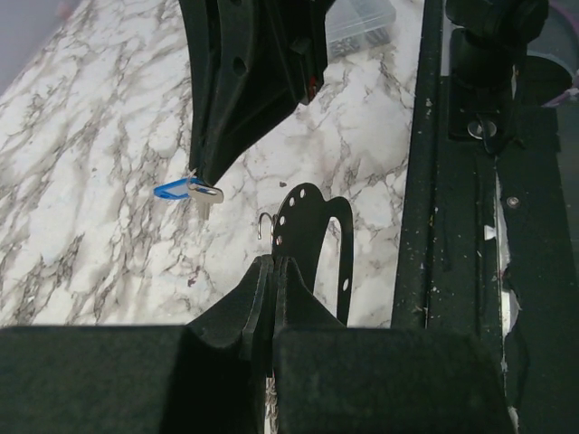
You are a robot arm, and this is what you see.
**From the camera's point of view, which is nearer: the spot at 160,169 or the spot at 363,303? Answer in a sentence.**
Comparing the spot at 160,169 and the spot at 363,303, the smaller distance from the camera belongs to the spot at 363,303.

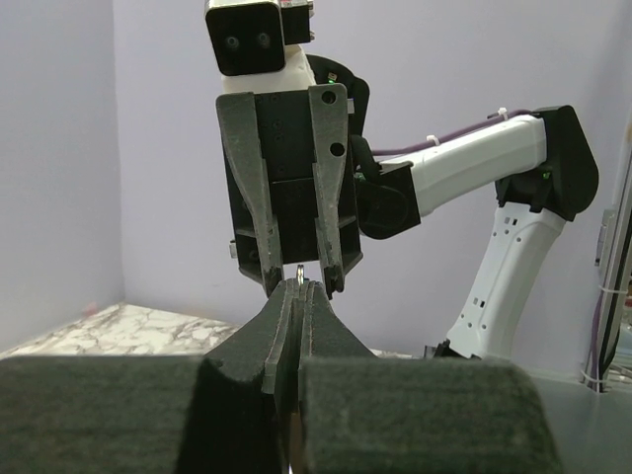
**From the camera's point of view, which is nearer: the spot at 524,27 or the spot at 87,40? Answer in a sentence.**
Comparing the spot at 524,27 and the spot at 87,40, the smaller distance from the camera belongs to the spot at 524,27.

